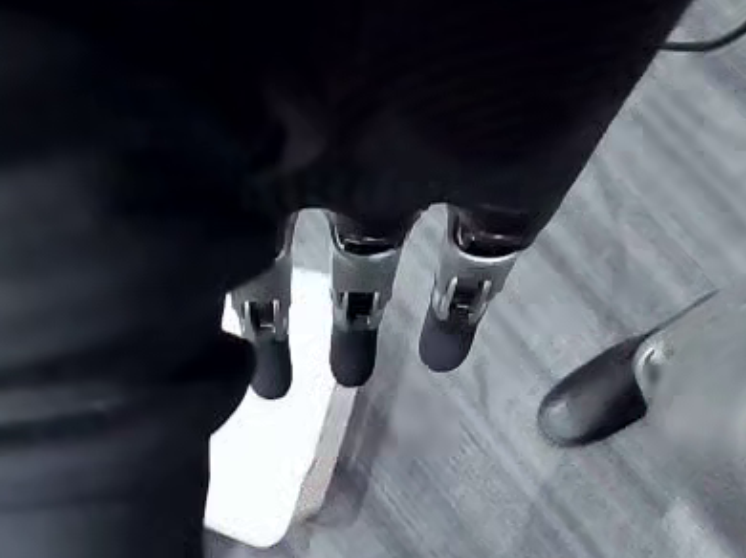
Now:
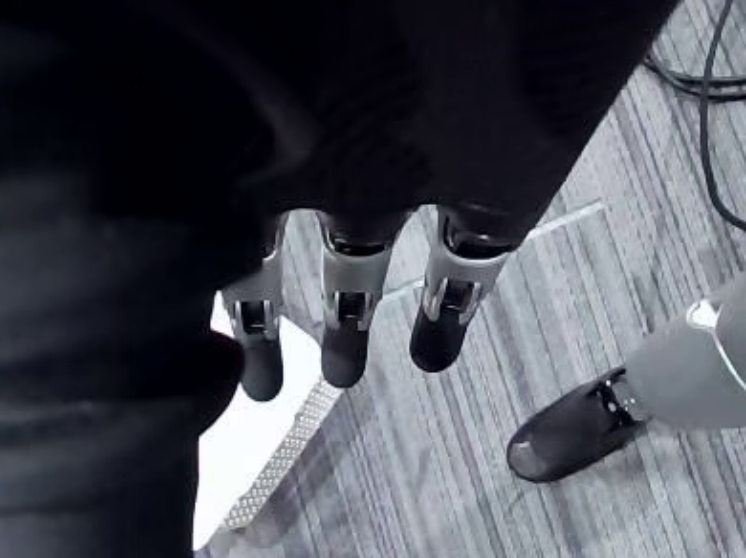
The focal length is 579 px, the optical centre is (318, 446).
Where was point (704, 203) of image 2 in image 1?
hidden
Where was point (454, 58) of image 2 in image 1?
on the gripper
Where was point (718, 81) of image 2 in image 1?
out of view
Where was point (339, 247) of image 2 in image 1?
on the gripper
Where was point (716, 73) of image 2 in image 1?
out of view
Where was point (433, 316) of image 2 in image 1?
on the gripper
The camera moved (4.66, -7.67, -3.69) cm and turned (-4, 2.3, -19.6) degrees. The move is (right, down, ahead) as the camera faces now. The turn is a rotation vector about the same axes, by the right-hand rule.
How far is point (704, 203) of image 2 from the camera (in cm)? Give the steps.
Match in image 1: hidden, so can't triangulate
Depth ≈ 56.2 cm
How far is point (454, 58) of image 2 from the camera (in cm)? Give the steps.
Match in image 1: it moves with the camera, so can't triangulate
Depth ≈ 6.1 cm
